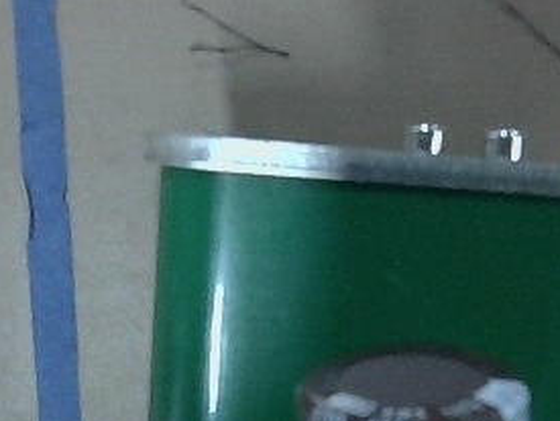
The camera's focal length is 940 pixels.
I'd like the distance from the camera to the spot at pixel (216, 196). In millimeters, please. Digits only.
157
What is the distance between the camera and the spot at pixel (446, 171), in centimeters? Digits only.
15.6
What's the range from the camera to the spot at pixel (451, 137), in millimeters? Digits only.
227
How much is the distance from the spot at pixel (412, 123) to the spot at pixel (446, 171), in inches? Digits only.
2.8
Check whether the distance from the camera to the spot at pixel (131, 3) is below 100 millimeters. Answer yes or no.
No
